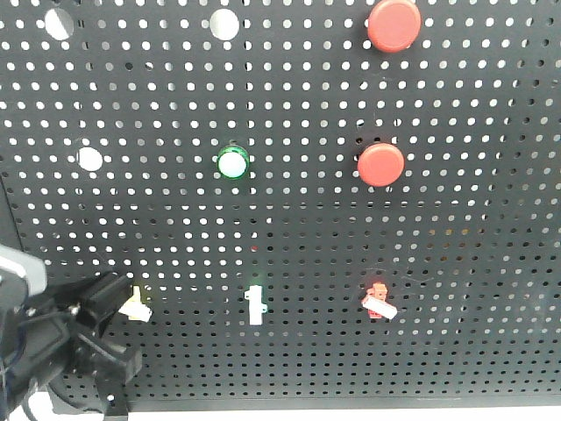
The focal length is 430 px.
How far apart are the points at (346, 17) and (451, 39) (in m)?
0.087
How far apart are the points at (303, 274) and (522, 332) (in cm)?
25.8
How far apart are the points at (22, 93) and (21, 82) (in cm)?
1.0
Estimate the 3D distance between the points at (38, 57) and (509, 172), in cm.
41.6
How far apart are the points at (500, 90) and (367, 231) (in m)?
0.166
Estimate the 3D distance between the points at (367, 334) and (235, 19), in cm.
34.6
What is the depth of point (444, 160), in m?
0.390
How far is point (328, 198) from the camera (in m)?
0.402
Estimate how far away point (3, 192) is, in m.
0.397
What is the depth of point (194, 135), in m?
0.372
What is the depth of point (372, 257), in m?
0.431
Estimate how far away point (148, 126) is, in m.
0.369
